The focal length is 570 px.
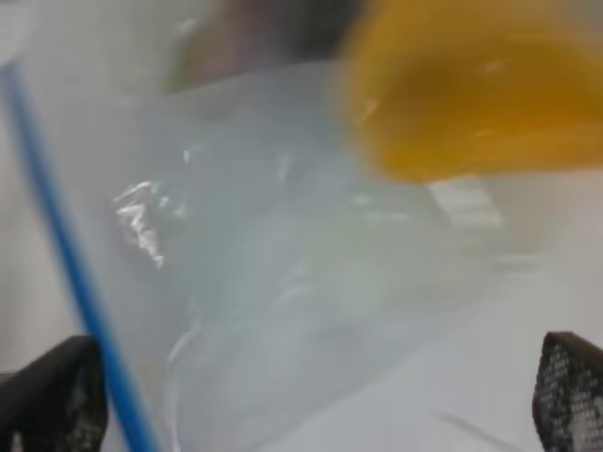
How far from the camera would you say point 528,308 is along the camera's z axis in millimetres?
218

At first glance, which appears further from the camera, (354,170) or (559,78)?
(354,170)

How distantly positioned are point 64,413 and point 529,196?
0.581 ft

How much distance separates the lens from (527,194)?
220 millimetres

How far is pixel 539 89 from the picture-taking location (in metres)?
0.216

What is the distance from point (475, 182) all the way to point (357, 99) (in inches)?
3.21

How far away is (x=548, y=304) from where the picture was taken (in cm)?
21.2

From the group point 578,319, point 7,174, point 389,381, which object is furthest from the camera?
point 7,174

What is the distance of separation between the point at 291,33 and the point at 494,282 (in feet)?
0.622

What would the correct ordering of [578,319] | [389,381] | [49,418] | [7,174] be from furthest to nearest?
[7,174] > [389,381] > [578,319] > [49,418]

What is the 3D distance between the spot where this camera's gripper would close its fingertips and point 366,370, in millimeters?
165

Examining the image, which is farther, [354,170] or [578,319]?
[354,170]

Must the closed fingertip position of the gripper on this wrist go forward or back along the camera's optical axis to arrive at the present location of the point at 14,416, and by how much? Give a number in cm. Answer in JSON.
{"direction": "back", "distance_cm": 2.7}

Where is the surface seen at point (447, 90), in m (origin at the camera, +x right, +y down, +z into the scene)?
(0.061, -0.058, 0.246)

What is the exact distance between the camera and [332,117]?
12.10 inches

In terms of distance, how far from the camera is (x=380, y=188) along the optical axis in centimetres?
27.9

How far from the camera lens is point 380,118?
276 millimetres

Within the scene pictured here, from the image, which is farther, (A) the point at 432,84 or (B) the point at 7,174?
(B) the point at 7,174

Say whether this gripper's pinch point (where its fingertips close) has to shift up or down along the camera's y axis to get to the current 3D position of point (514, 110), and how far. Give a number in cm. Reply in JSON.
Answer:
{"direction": "up", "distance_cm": 7.5}

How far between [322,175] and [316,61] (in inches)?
2.51

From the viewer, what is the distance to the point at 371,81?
0.914ft

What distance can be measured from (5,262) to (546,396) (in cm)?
42.2

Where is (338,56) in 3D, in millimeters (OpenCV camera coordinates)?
(19, -90, 304)

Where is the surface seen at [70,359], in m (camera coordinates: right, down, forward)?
(-0.046, 0.026, 0.114)

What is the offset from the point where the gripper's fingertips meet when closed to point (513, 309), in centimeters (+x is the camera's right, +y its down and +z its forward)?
(7.8, 0.2, 10.2)

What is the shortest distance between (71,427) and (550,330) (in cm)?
16.7

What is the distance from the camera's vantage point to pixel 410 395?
0.845 ft
